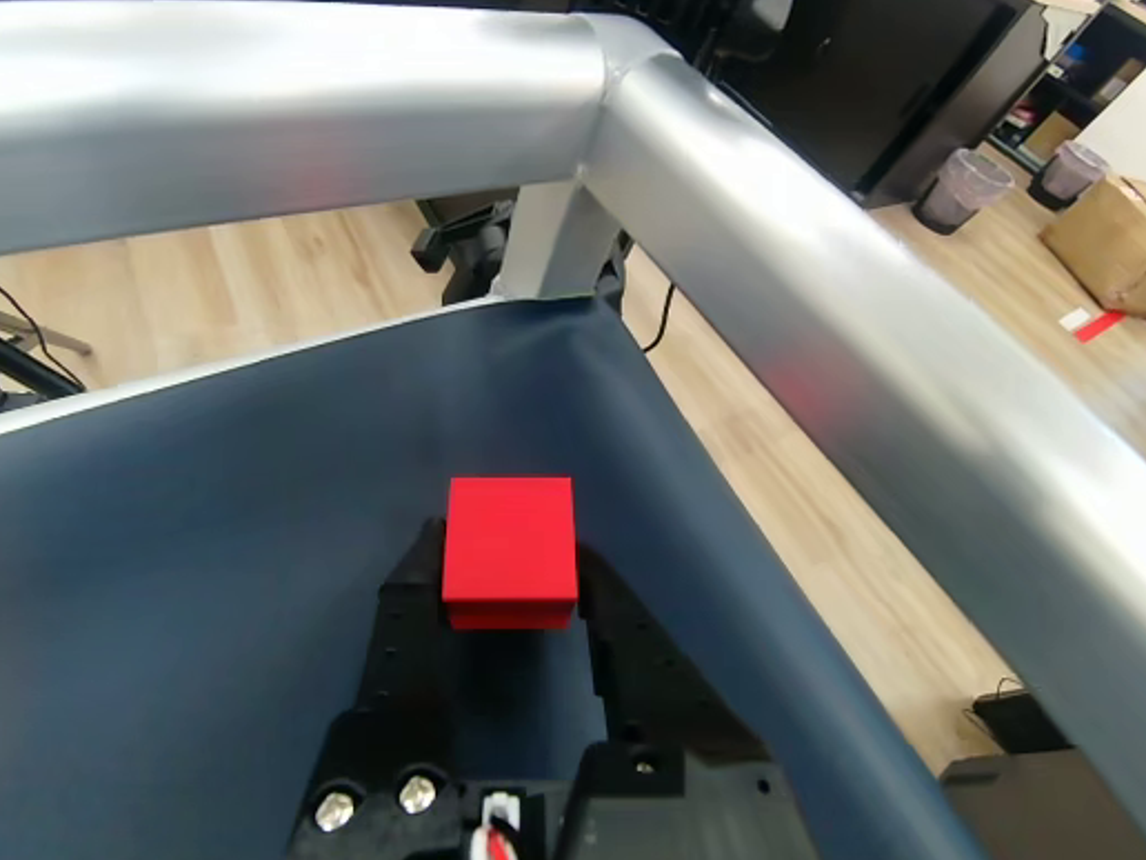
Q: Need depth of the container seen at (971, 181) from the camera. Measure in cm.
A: Roughly 226.4 centimetres from the viewpoint.
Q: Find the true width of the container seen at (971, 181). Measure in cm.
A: I'd say 22.3 centimetres.
